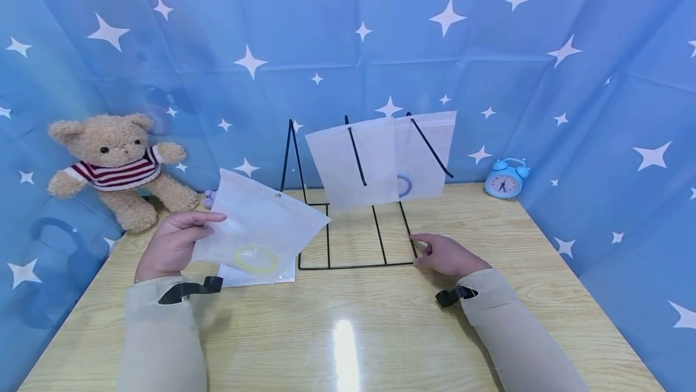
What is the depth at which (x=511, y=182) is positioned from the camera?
0.72 m

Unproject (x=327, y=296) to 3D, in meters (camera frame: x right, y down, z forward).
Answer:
(-0.040, 0.217, 0.536)

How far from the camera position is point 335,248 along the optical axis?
62.4 cm

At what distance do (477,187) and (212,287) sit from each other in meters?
0.71

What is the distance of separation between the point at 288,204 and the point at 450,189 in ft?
1.80

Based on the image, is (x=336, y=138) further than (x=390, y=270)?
No

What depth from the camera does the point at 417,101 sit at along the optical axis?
626mm

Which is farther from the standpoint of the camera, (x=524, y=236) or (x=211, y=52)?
(x=524, y=236)

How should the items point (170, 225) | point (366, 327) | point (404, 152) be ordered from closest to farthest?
point (170, 225) → point (366, 327) → point (404, 152)

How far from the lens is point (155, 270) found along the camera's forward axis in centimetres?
39.0

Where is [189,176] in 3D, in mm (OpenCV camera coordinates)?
(-411, -56, 717)

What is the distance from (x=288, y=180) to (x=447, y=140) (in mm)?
390

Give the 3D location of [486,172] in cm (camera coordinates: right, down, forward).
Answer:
(38.2, -7.3, 76.9)

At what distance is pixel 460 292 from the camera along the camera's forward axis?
1.561ft

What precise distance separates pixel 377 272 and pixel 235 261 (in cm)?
28.1

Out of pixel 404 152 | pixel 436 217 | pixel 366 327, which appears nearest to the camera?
pixel 366 327

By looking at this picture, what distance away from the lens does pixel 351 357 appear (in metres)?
0.45

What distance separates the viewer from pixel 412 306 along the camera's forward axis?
1.713 feet

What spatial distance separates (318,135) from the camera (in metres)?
0.49

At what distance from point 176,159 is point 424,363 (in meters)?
0.70

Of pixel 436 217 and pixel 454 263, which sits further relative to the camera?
pixel 436 217

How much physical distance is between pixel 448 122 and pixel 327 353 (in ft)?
1.62

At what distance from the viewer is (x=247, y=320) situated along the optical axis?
1.645ft
